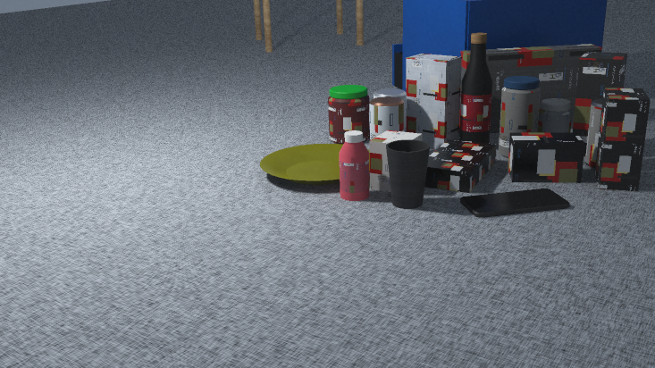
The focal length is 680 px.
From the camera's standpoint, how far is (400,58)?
189.0cm

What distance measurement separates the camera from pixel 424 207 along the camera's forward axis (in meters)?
1.11

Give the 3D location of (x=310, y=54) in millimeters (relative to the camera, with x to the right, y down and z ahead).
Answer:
(-67, -509, 2645)

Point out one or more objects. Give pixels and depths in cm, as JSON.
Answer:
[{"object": "box", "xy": [459, 165], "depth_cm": 118.6}, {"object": "jar", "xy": [518, 109], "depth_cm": 128.9}, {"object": "bottle", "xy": [476, 94], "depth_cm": 134.7}]

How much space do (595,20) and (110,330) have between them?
1329 mm

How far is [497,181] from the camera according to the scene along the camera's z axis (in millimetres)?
1214

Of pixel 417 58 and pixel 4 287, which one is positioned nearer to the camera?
pixel 4 287

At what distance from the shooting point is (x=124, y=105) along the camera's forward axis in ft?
6.25

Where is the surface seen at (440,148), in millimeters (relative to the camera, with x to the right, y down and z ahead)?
(212, -66, 1283)

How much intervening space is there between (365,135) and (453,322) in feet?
2.42

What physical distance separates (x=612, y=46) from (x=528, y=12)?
45.74 inches

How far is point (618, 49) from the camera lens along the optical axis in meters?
2.46

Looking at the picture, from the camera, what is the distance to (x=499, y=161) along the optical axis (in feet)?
4.34

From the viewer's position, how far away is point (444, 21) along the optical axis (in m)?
1.59

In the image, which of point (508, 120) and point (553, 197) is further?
point (508, 120)

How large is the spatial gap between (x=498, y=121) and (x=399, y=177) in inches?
19.77

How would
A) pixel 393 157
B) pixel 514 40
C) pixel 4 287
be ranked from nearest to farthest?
pixel 4 287 → pixel 393 157 → pixel 514 40

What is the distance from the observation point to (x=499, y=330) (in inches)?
29.96
